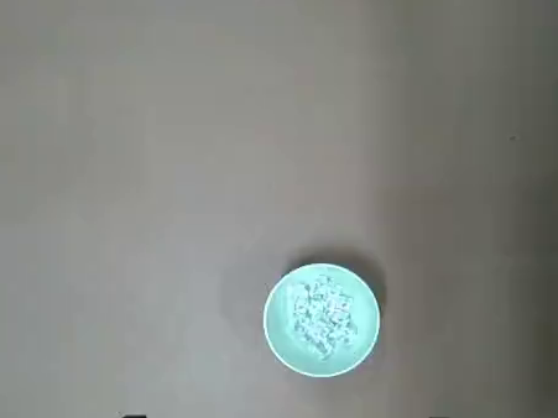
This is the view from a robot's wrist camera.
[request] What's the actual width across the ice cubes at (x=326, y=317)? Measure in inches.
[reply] That'd be about 3.0 in.
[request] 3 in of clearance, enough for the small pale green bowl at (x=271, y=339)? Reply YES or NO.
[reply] NO
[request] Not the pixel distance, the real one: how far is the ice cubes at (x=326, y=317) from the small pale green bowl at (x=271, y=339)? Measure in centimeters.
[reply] Estimated: 7.4 cm.
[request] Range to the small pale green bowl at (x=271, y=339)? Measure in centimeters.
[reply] The depth is 56.9 cm.
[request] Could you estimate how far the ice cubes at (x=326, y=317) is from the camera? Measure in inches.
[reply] Around 23.5 in.
